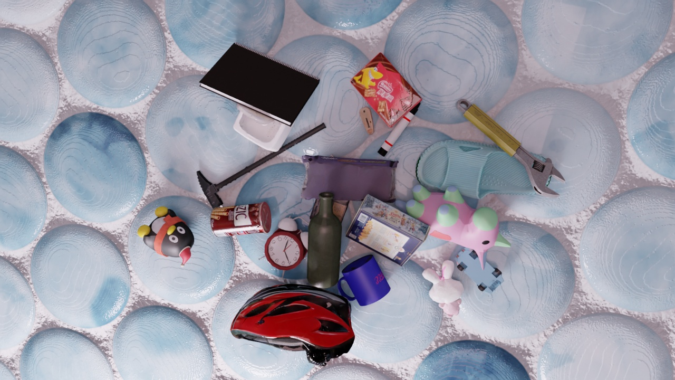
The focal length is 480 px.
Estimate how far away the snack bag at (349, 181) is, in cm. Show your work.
Edge pixels: (305, 177), (395, 181)
True span ≈ 19.2 cm
Span in pixels = √((395 - 305)² + (181 - 177)²) = 90 px
Distance = focal length × true span / span in pixels = 480 × 19.2 / 90 = 102.4 cm
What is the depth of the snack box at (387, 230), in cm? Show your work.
Edge pixels: (355, 213), (419, 247)
True span ≈ 15.0 cm
Span in pixels = √((419 - 355)² + (247 - 213)²) = 72 px
Distance = focal length × true span / span in pixels = 480 × 15.0 / 72 = 100.0 cm
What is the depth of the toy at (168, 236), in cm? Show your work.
Edge pixels: (141, 225), (184, 264)
True span ≈ 13.5 cm
Span in pixels = √((184 - 141)² + (264 - 225)²) = 58 px
Distance = focal length × true span / span in pixels = 480 × 13.5 / 58 = 111.7 cm
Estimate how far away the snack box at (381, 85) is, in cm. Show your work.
Edge pixels: (364, 66), (406, 113)
True span ≈ 13.2 cm
Span in pixels = √((406 - 364)² + (113 - 66)²) = 63 px
Distance = focal length × true span / span in pixels = 480 × 13.2 / 63 = 100.6 cm
